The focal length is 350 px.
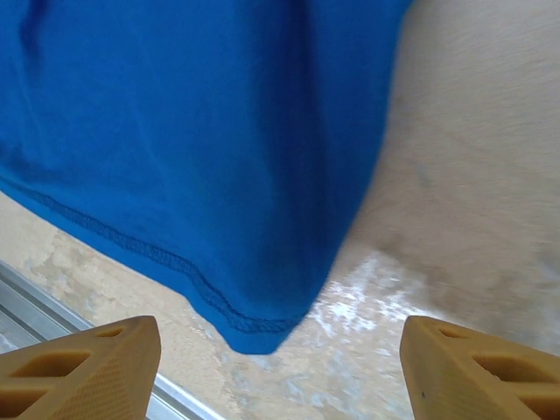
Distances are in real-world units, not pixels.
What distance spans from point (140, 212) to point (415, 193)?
0.113 m

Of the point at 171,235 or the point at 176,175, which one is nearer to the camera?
the point at 176,175

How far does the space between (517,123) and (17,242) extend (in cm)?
25.6

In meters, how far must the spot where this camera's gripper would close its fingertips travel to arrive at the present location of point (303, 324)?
0.039

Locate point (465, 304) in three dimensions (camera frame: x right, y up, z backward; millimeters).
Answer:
(56, -29, -102)

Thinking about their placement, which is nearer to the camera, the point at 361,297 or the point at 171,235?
the point at 361,297

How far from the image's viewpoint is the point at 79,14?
0.447 ft

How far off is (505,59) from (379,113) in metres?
0.031

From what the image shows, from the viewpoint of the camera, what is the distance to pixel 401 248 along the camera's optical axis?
106 millimetres

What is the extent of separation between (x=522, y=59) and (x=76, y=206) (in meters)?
0.185

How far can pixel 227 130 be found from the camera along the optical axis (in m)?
0.100

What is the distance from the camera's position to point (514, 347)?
7.3 cm

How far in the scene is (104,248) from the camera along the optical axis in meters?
0.169

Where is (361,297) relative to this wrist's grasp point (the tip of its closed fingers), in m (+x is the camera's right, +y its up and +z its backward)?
(0.028, 0.004, -0.022)

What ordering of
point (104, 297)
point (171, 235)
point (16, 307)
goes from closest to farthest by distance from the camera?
point (171, 235) → point (104, 297) → point (16, 307)

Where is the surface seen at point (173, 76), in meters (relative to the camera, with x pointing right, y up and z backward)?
(-0.032, 0.041, -0.107)

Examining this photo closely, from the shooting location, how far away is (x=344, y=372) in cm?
12.7

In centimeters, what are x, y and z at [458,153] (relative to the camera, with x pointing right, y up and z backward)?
(4.9, 1.5, -9.2)

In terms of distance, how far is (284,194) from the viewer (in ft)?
0.336

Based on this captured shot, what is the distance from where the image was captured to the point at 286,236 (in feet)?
0.355

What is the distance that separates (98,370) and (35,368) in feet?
0.049

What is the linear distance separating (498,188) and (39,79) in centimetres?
18.8

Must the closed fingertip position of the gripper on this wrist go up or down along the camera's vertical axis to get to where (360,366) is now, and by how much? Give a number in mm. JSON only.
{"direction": "down", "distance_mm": 23}

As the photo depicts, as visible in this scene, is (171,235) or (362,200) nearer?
(362,200)

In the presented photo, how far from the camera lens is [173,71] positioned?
0.106 metres

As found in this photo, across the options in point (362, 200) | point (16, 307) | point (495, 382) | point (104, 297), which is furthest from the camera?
point (16, 307)

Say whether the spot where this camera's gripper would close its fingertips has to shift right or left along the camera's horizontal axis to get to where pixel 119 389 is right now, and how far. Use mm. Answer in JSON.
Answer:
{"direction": "left", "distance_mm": 35}
